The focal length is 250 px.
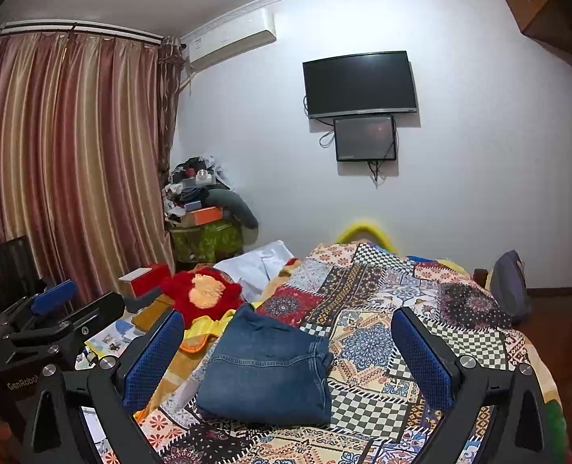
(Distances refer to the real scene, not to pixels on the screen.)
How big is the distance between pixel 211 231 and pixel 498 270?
2088mm

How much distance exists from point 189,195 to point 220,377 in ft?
5.262

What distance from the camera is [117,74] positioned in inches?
54.52

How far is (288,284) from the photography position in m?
0.854

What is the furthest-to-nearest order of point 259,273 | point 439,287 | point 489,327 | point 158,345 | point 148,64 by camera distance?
1. point 148,64
2. point 259,273
3. point 439,287
4. point 489,327
5. point 158,345

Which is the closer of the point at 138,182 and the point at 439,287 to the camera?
the point at 439,287

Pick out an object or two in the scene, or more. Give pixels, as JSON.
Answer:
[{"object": "dark bag", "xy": [509, 282]}]

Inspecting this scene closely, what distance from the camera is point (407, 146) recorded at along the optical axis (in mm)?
1420

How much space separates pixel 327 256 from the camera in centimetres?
97.0

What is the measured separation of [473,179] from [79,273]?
2.746 m

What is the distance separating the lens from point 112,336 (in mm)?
776

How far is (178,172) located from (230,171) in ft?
1.607

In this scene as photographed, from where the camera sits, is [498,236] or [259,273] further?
[498,236]

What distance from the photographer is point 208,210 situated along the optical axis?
174.6 centimetres

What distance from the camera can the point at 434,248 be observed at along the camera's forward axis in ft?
4.973

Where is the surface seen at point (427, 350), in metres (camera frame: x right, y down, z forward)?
(0.053, 0.045, 0.074)

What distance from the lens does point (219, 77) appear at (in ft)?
6.110

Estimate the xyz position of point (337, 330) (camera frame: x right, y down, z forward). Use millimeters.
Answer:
(130, 251, 582)
